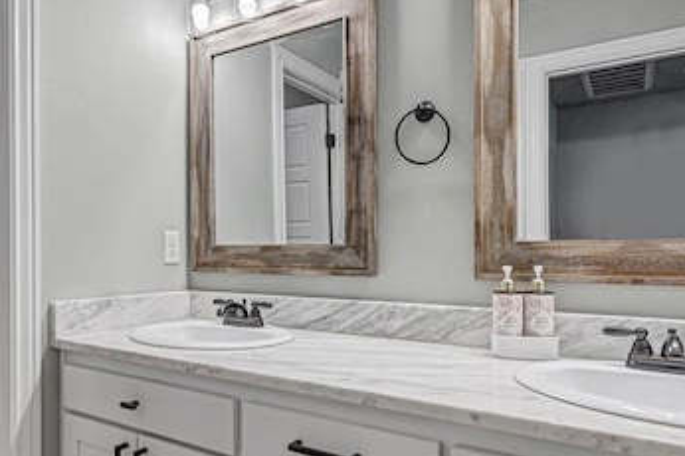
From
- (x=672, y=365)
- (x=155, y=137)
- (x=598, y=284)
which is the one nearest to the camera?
(x=672, y=365)

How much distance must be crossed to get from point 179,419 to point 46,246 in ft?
2.16

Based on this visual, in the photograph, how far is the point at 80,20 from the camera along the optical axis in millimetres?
1660

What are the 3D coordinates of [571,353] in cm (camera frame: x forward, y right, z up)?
(140, 53, -30)

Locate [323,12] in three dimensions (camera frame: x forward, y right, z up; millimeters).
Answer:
(1820, -70, 669)

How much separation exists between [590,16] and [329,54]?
2.39ft

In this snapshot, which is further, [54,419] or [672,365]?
[54,419]

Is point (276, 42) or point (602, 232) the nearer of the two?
point (602, 232)

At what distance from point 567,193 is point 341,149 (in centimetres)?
65

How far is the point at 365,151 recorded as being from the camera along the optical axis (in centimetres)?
173

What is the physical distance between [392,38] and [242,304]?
0.94 meters

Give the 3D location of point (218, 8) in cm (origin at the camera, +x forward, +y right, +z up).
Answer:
(204, -46, 78)

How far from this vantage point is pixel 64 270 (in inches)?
62.1

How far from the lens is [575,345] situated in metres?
1.40

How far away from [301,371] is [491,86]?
894 millimetres

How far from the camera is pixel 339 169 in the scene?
1.78 m

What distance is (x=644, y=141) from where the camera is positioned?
1.39 m

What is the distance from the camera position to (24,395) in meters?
1.45

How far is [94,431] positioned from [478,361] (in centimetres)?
100

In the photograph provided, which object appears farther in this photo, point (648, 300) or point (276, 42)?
point (276, 42)

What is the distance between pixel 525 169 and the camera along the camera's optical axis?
1.51 meters

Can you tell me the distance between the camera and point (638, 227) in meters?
1.38

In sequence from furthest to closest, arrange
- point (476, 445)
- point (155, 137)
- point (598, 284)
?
point (155, 137) → point (598, 284) → point (476, 445)
